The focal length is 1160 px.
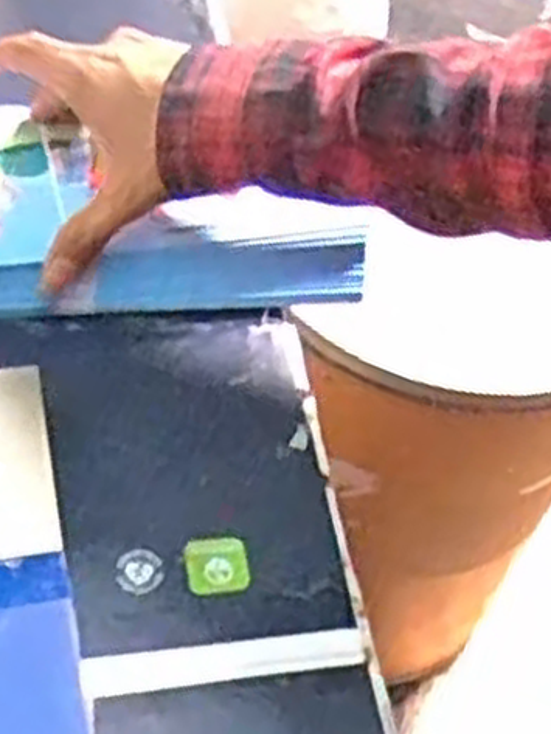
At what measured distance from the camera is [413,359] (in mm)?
857

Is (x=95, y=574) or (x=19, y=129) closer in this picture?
(x=95, y=574)

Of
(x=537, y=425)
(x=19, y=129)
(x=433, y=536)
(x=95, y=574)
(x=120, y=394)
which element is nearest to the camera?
(x=95, y=574)

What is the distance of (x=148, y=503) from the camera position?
19.95 inches

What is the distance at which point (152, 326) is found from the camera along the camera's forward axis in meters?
0.563

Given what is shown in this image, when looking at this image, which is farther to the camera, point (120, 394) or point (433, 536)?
point (433, 536)

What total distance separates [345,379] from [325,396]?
2.9 centimetres

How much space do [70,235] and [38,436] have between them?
3.70 inches

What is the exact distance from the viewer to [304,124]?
45.9 centimetres

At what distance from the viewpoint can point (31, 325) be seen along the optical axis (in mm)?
557

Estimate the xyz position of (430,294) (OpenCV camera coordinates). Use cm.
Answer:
(11.1, -5.2, 83.0)

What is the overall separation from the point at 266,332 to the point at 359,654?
0.166 m

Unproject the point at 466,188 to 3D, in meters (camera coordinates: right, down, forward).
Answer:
(0.075, -0.071, 0.457)

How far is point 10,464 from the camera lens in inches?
18.90

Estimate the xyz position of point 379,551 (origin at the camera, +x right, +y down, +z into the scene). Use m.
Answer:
(0.096, 0.170, 1.086)

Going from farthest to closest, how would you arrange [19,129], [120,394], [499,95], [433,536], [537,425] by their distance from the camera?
1. [433,536]
2. [537,425]
3. [19,129]
4. [120,394]
5. [499,95]

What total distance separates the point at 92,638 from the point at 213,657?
1.92 inches

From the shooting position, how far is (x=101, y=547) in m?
0.492

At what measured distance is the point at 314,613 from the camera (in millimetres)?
491

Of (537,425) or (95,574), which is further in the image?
(537,425)

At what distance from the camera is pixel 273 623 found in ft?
1.594

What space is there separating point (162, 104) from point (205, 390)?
137mm

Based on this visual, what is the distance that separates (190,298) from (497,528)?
584 mm
